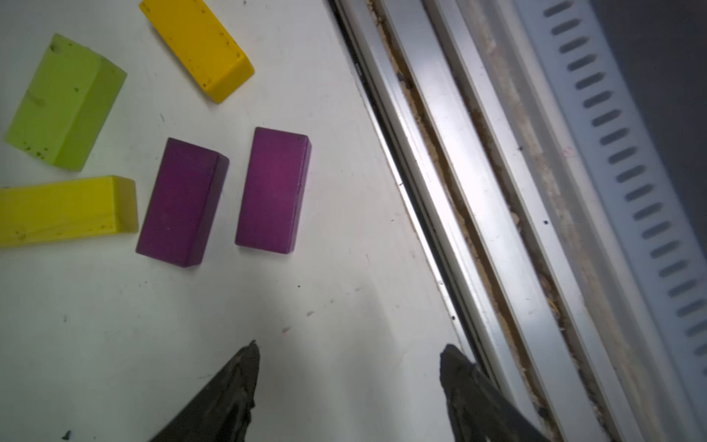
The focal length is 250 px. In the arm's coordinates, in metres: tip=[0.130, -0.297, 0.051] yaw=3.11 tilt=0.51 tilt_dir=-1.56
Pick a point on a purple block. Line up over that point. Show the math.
Purple block: at (173, 240)
Where the gripper would land: (351, 315)
Error right in the image ≈ -0.093 m
Error up in the image ≈ 0.041 m
Image right, in the arm's axes = (cos(yaw), sin(yaw)) = (cos(3.11), sin(3.11)) = (-1.000, 0.032)
Image up, in the arm's axes = (-sin(yaw), cos(yaw)) = (-0.032, -1.000)
Move = error right · image right + error up · image up = -0.093 · (-1.000, 0.032) + 0.041 · (-0.032, -1.000) = (0.092, -0.044) m
New position = tip + move = (0.130, -0.297) + (0.092, -0.044) = (0.222, -0.341) m
Length of the move = √(0.092² + (-0.044)²) = 0.102 m
Lined up already (within 0.02 m)? 0.102 ≥ 0.02, so no
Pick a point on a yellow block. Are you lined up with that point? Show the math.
Yellow block: at (185, 22)
Where the gripper would land: (351, 315)
Error right in the image ≈ -0.088 m
Error up in the image ≈ 0.151 m
Image right, in the arm's axes = (cos(yaw), sin(yaw)) = (cos(3.11), sin(3.11)) = (-1.000, 0.032)
Image up, in the arm's axes = (-sin(yaw), cos(yaw)) = (-0.032, -1.000)
Move = error right · image right + error up · image up = -0.088 · (-1.000, 0.032) + 0.151 · (-0.032, -1.000) = (0.083, -0.154) m
New position = tip + move = (0.130, -0.297) + (0.083, -0.154) = (0.213, -0.451) m
Length of the move = √(0.083² + (-0.154)²) = 0.175 m
Lined up (within 0.02 m)? 0.175 ≥ 0.02, so no
